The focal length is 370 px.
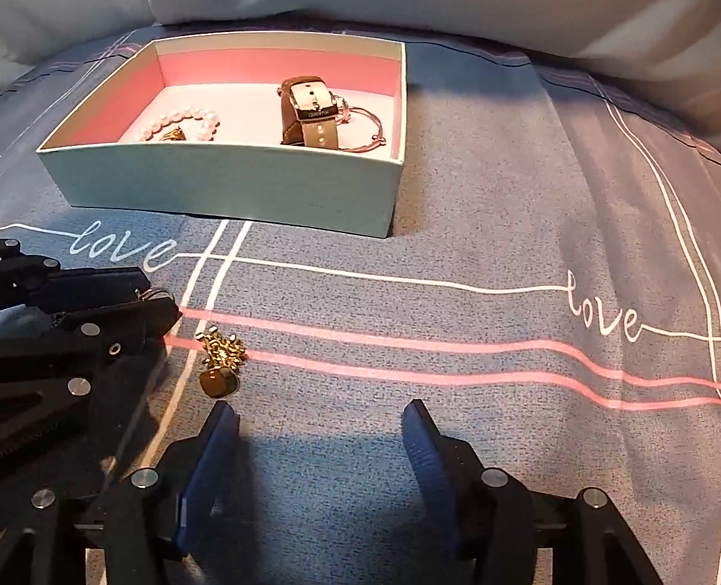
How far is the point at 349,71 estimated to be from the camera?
23.7cm

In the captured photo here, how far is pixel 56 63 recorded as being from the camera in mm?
335

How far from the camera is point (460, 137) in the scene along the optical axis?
225 millimetres

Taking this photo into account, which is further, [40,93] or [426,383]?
[40,93]

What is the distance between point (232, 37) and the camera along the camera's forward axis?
0.21 m

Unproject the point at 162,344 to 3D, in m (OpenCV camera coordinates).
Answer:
(-0.084, 0.022, 0.138)

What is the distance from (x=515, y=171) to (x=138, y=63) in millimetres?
281

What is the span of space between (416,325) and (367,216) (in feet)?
0.18

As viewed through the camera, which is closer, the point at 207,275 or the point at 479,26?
the point at 207,275

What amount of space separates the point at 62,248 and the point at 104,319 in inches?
3.79

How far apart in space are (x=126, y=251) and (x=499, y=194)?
206 millimetres

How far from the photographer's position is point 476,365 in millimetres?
135

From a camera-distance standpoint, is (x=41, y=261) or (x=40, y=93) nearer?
(x=41, y=261)

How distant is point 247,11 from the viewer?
0.29 m

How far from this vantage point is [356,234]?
0.18 meters

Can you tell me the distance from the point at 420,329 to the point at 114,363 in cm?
13.2

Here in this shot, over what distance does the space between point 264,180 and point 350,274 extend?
0.188ft

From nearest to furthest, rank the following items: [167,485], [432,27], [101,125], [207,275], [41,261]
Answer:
[167,485] < [41,261] < [207,275] < [101,125] < [432,27]

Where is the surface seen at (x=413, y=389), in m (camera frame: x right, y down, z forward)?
(0.020, 0.036, 0.131)

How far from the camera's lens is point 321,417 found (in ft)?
0.41

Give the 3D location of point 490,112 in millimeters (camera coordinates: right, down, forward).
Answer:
(104, -139, 246)

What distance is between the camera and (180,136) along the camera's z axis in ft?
0.67

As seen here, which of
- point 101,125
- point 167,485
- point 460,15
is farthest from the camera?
point 460,15
